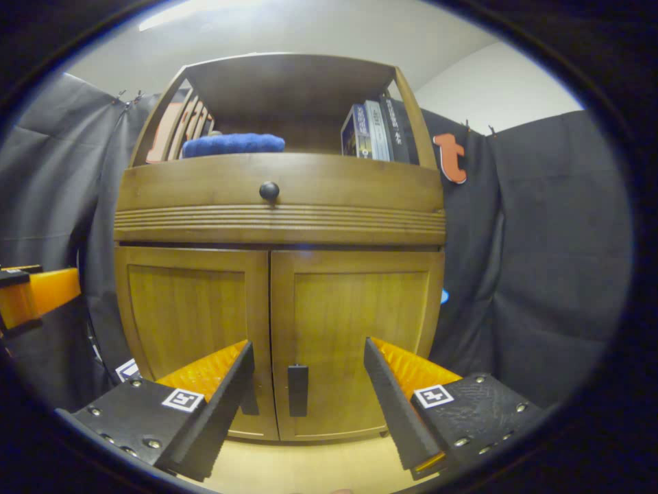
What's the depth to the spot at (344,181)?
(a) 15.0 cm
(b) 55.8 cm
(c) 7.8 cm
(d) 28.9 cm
d
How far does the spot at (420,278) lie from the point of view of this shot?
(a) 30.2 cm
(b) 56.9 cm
a
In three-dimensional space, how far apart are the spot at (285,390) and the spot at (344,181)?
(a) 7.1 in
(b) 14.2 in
b
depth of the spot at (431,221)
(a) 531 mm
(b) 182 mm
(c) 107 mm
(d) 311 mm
d
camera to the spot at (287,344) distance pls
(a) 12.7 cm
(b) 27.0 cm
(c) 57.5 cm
b
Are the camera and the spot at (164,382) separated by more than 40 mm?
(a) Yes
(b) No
a
